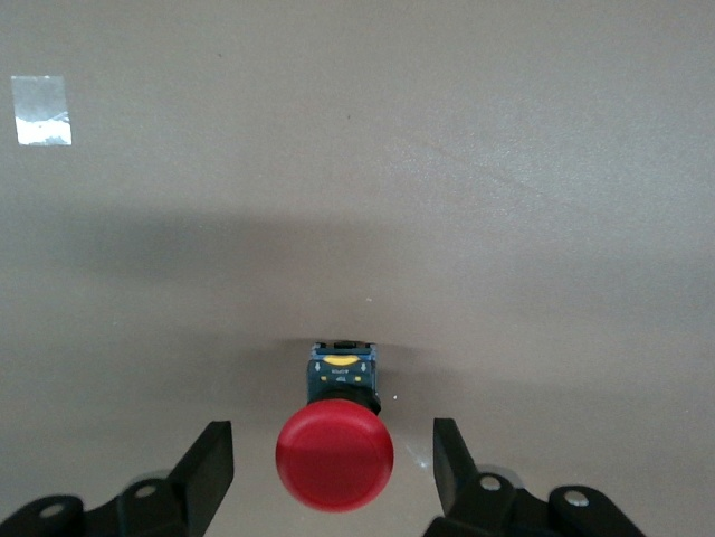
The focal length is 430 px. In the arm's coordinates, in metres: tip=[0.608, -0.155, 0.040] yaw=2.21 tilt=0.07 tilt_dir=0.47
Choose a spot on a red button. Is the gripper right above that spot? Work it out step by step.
Red button: at (334, 457)
Where the gripper would land: (333, 437)
Offset right in the image ≈ 0.003 m
Offset up in the image ≈ 0.007 m, ignoring height (the point only appears below the landing spot because of the viewpoint)
Image right, in the arm's axes = (cos(yaw), sin(yaw)) = (cos(2.21), sin(2.21)) = (-0.597, 0.803)
Image up, in the arm's axes = (-sin(yaw), cos(yaw)) = (-0.803, -0.597)
Move = offset right × image right + offset up × image up = 0.003 × (-0.597, 0.803) + 0.007 × (-0.803, -0.597) = (-0.007, -0.002) m
Goal = tip + move = (0.608, -0.155) + (-0.007, -0.002) = (0.601, -0.157) m
Distance to move = √((-0.007)² + (-0.002)²) = 0.007 m
Lined up (within 0.02 m)? 0.007 < 0.02, so yes
